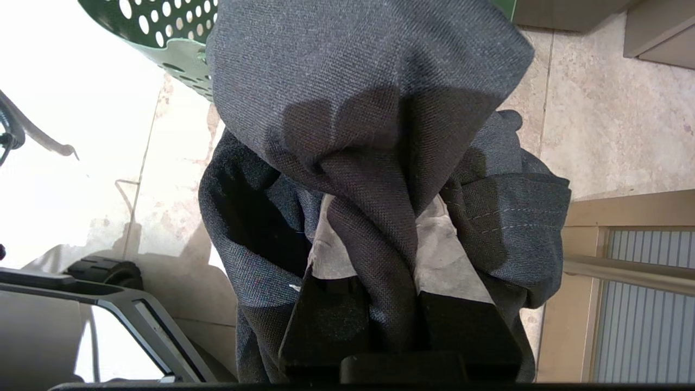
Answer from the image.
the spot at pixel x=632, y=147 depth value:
0.605 m
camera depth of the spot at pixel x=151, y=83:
0.577 m
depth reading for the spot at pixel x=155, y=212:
0.557 m
